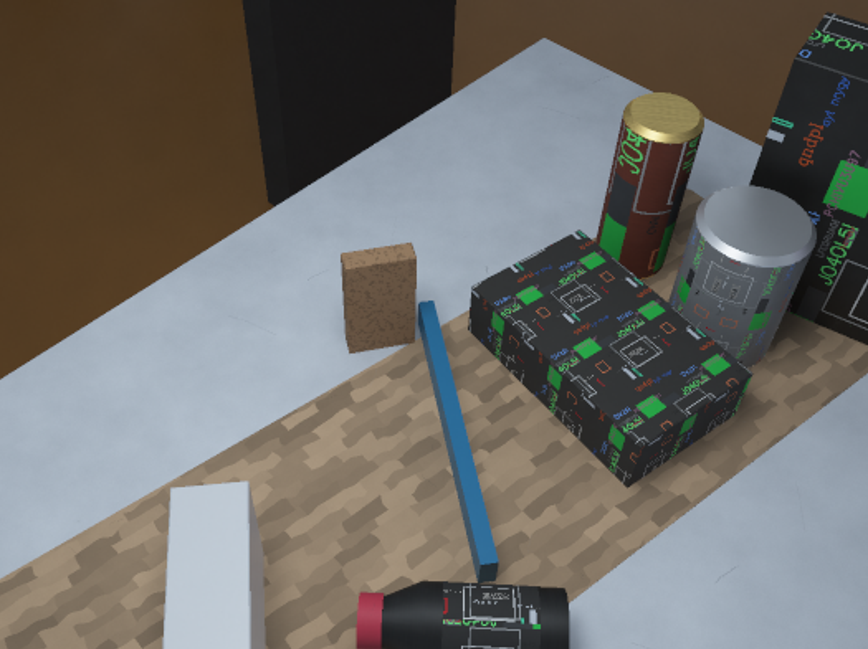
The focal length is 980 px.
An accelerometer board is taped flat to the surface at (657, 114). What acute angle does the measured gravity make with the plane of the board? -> 90°
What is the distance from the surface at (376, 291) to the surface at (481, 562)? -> 0.19m
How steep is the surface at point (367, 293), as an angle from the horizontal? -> 90°
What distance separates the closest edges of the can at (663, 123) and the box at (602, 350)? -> 0.02m
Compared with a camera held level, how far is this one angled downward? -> 48°
